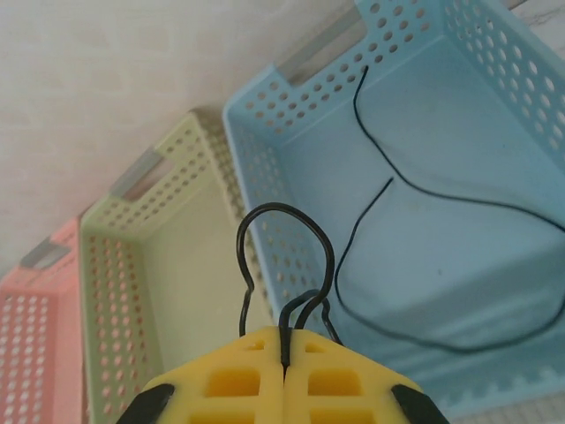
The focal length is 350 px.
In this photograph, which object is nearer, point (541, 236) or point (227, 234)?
point (541, 236)

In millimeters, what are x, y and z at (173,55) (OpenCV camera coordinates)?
(-97, -141, 307)

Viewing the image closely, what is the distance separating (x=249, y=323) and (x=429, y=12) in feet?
1.043

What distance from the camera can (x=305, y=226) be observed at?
1.095ft

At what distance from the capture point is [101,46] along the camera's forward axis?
28.4 cm

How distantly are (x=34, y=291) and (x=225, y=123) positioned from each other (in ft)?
1.407

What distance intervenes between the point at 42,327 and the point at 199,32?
19.06 inches

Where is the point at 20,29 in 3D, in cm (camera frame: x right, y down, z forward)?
(-19.6, -13.9, 25.9)

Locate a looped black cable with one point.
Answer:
(283,237)

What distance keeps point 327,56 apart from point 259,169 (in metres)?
0.117

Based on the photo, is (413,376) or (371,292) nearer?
(413,376)

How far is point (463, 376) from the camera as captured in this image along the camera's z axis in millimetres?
232

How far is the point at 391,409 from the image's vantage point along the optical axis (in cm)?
5.8

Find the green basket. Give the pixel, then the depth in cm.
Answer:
(176, 266), 41.9 cm

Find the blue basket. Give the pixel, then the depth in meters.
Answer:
(396, 44), 0.308 meters

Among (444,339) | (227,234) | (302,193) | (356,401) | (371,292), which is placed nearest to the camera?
(356,401)

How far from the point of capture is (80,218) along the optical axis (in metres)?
0.425

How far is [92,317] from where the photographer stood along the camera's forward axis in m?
0.361

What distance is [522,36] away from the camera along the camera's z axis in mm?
196

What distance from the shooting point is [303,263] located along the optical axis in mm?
295
